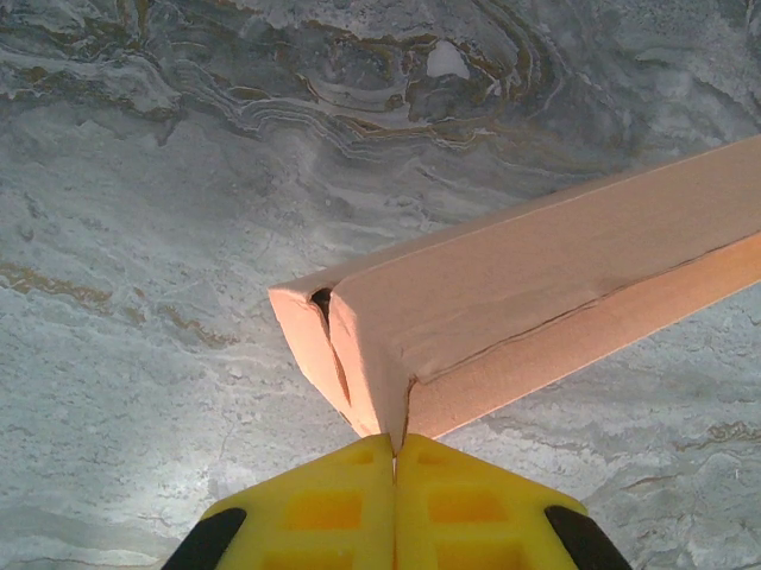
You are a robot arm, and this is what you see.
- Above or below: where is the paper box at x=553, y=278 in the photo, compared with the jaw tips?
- Above
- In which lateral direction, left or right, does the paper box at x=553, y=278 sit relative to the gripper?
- Right
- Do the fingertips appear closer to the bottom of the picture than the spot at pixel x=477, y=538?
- No
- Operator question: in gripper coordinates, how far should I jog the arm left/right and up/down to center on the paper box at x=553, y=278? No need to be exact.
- Right by 0.04 m, up by 0.03 m
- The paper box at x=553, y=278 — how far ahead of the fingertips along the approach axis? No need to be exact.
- Around 0.03 m
